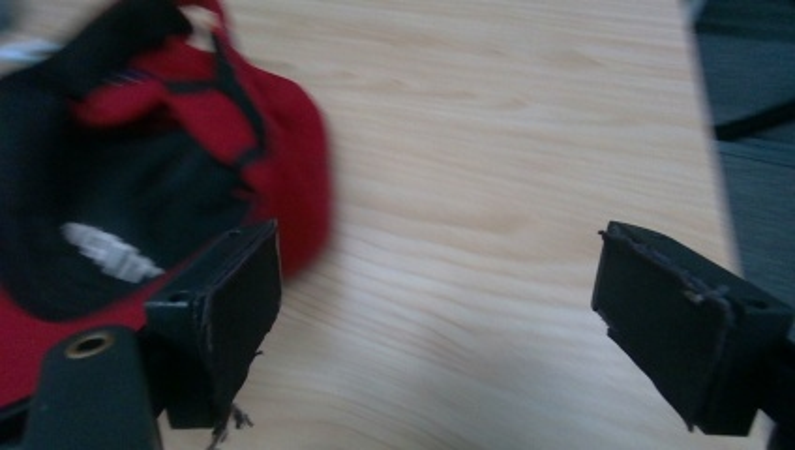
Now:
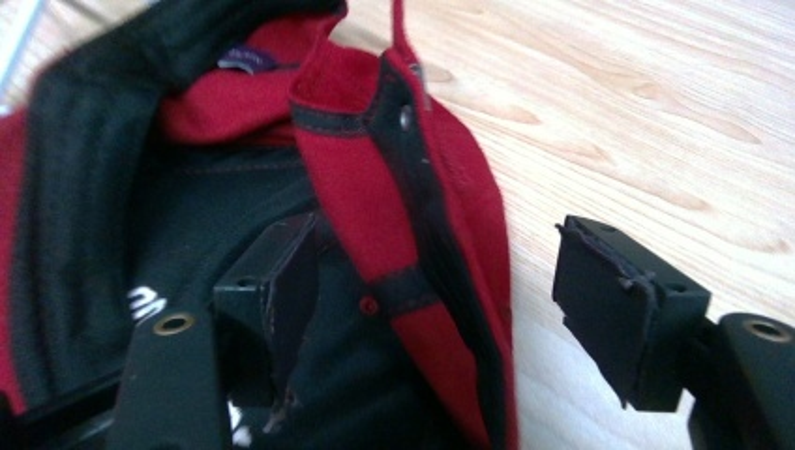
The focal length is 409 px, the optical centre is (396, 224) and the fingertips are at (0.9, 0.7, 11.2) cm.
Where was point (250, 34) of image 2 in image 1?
[129, 62]
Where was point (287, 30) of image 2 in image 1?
[157, 54]
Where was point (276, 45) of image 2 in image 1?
[150, 64]
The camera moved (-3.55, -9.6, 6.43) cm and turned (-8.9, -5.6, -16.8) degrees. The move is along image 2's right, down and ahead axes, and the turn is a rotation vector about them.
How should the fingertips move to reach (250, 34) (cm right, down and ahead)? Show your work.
Same point in image 1: (129, 62)
Lens distortion: small
Corrected for the turn = (129, 62) rotated by (8.9, 5.6, 16.8) degrees = (230, -75)
Shift in y = -75 − 34 = -109 px
Pixels from centre = -75 − 224 = -299 px
Depth = (focal length × move down − pixels from centre × move ahead) / shift = (409 × (-9.6) − (-299) × 6.43) / (-109) = (-3926.4 − (-1922.57)) / (-109) = -2003.83 / (-109) = 18.4 cm
Right of the camera = (x − centre x) × depth / focal length = (250 − 396) × 18.4 / 409 = -6.6 cm
Down from the camera = (y − centre y) × depth / focal length = (34 − 224) × 18.4 / 409 = -8.5 cm
From the fingertips = (right, down, depth) − fingertips = (-6.6, -8.5, 18.4) − (0.9, 0.7, 11.2) = (-7.5, -9.2, 7.2) cm
Between the fingers? no
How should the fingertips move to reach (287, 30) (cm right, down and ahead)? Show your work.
Same point in image 1: (157, 54)
Lens distortion: small
Corrected for the turn = (157, 54) rotated by (8.9, 5.6, 16.8) degrees = (258, -77)
Shift in y = -77 − 30 = -107 px
Pixels from centre = -77 − 224 = -301 px
Depth = (focal length × move down − pixels from centre × move ahead) / shift = (409 × (-9.6) − (-301) × 6.43) / (-107) = (-3926.4 − (-1935.43)) / (-107) = -1990.97 / (-107) = 18.6 cm
Right of the camera = (x − centre x) × depth / focal length = (287 − 396) × 18.6 / 409 = -5.0 cm
Down from the camera = (y − centre y) × depth / focal length = (30 − 224) × 18.6 / 409 = -8.8 cm
From the fingertips = (right, down, depth) − fingertips = (-5.0, -8.8, 18.6) − (0.9, 0.7, 11.2) = (-5.9, -9.5, 7.4) cm
Between the fingers? no
